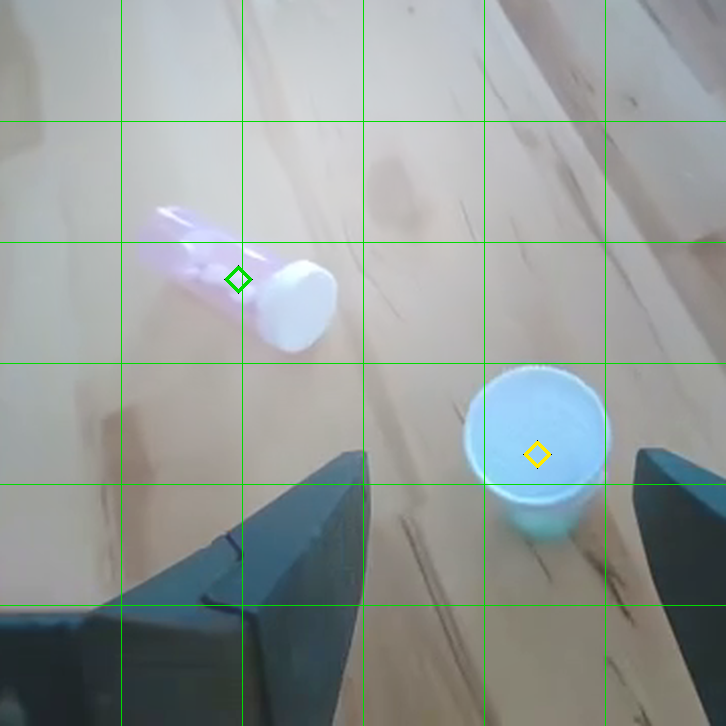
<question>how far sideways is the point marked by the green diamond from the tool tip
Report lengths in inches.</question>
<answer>left 3</answer>
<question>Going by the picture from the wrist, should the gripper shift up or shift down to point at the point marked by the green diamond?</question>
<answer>up</answer>
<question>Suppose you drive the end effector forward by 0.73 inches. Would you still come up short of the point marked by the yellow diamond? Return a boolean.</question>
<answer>false</answer>
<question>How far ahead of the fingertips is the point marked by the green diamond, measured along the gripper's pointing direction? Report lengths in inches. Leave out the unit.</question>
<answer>4</answer>
